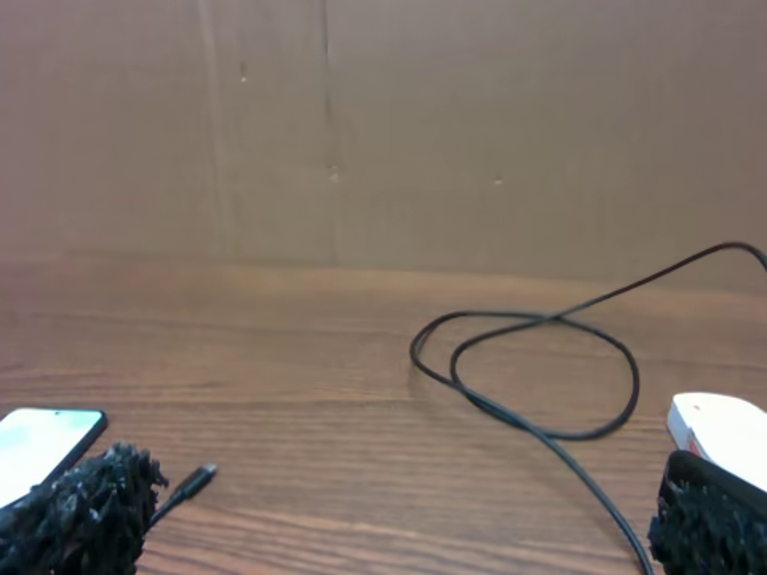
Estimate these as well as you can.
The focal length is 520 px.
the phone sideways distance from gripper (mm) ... left 260
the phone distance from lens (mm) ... 356
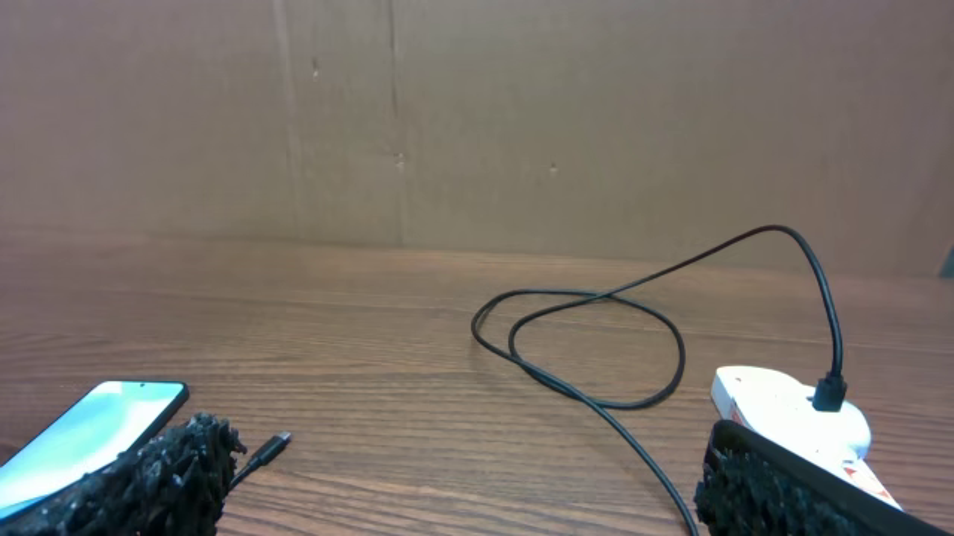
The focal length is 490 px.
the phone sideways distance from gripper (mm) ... left 260
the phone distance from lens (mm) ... 353
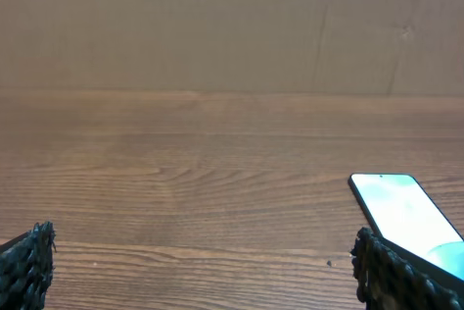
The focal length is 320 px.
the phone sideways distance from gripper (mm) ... right 200
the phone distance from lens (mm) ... 314
